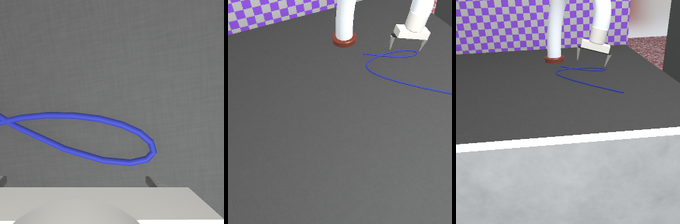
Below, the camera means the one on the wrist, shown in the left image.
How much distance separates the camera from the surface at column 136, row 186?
7.1 in
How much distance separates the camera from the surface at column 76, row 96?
6.9 in
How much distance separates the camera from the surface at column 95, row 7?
6.5 in
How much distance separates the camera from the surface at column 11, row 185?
7.5 in
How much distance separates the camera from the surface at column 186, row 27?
6.4 in
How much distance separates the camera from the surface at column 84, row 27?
6.6 in
